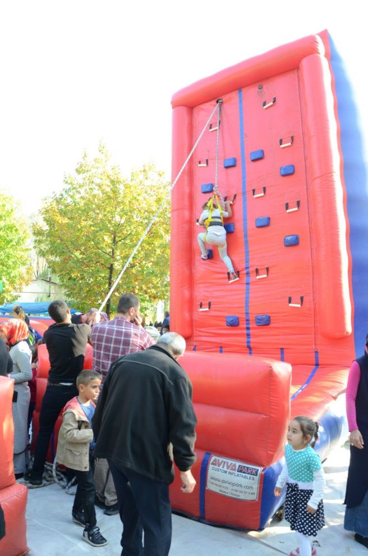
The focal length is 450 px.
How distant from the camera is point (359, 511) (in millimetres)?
3209

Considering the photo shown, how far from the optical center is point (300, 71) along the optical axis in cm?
624

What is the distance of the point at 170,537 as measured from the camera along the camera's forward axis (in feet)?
8.03

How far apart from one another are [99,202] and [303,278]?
352 inches

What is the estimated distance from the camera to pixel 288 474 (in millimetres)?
2943

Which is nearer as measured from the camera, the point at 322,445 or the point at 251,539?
the point at 251,539

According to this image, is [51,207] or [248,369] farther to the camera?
[51,207]

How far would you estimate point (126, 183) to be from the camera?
13.9 m

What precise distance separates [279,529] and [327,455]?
120cm

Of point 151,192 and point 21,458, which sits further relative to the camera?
point 151,192

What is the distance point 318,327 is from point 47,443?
3528 millimetres

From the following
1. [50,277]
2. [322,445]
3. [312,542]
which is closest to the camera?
[312,542]

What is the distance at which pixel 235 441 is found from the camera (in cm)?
327

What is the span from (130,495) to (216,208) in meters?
4.86

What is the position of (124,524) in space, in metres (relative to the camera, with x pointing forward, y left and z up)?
(2.62, 0.34, -1.43)

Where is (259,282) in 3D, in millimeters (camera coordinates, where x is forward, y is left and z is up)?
(6480, -1084, -69)

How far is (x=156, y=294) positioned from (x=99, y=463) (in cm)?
1053

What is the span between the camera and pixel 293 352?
237 inches

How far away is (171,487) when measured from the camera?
138 inches

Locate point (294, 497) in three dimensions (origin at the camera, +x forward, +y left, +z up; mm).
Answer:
(2924, -718, -1420)

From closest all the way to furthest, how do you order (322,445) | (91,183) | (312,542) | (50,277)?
(312,542)
(322,445)
(91,183)
(50,277)

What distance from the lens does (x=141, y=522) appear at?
97.1 inches

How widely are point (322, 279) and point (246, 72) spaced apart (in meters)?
3.43
